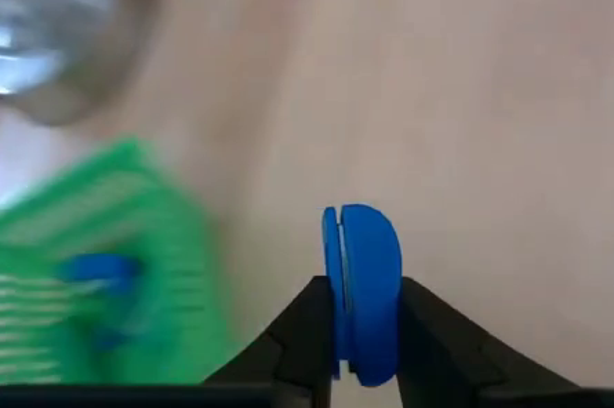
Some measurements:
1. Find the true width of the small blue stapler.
Approx. 0.6 in
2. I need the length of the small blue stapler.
Approx. 1.5 in
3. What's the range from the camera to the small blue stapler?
Approx. 3.7 in
